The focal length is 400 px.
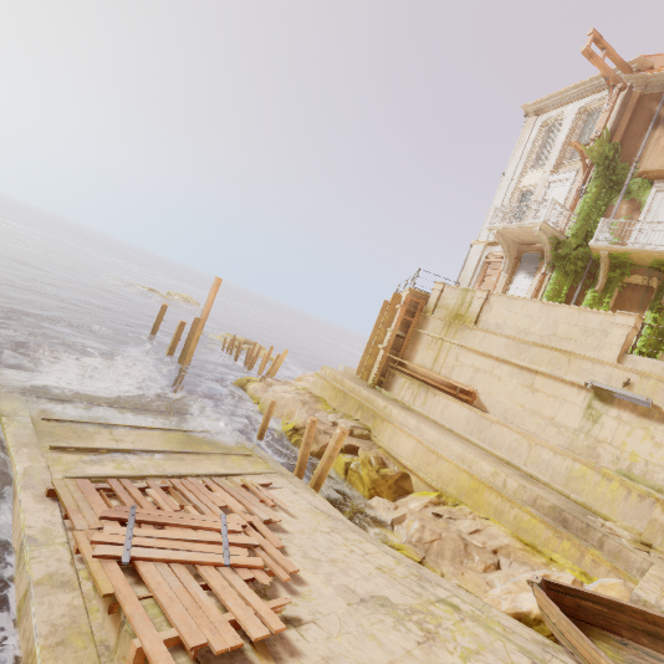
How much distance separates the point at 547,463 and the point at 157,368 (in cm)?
1939

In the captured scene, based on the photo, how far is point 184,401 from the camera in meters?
16.3

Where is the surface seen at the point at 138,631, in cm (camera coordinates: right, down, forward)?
(-218, 338, 432)

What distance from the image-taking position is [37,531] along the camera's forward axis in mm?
6198

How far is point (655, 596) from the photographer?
6.59 meters

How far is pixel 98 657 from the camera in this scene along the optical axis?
4539 millimetres

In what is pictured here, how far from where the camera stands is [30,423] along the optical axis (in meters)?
9.71

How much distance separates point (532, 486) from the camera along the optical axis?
11.2 metres

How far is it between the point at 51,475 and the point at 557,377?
14004mm

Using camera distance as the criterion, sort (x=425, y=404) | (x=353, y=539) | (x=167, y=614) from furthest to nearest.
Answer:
(x=425, y=404), (x=353, y=539), (x=167, y=614)

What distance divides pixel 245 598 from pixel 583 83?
2633 cm

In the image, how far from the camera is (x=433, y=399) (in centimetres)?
1632

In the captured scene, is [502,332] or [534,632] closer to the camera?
[534,632]

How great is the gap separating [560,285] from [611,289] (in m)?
1.95

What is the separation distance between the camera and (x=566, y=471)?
11.8m

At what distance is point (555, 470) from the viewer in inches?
472

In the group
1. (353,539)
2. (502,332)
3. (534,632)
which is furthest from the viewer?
(502,332)

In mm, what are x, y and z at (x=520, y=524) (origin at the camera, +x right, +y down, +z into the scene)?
(5025, 5163, 10521)

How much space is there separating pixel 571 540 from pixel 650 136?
17985 mm

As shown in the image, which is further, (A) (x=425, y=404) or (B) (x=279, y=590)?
(A) (x=425, y=404)

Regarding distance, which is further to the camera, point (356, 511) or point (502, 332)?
point (502, 332)

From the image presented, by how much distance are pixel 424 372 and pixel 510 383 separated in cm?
387

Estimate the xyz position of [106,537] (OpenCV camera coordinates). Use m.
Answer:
(-3.45, 3.16, 5.90)
